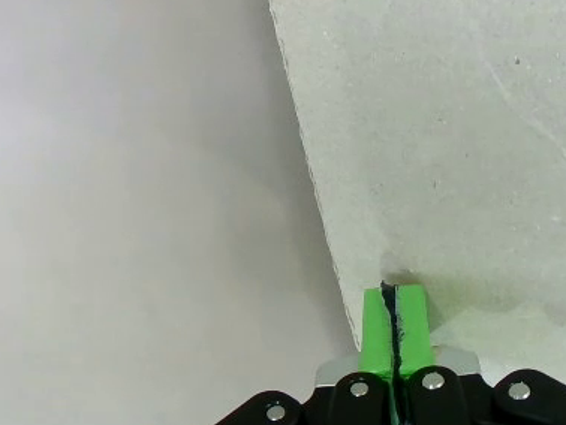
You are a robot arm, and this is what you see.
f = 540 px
Guess how far point (x=27, y=142) is from the lens.
a. 40.0 cm
b. 28.3 cm
c. 20.1 cm
d. 14.2 cm
Answer: c.
Which is further off, point (x=425, y=199) or point (x=128, y=234)?
a. point (x=128, y=234)
b. point (x=425, y=199)
Answer: a.
For this image, determine the depth of point (x=157, y=359).
a. 10.9 cm
b. 23.5 cm
Answer: b.
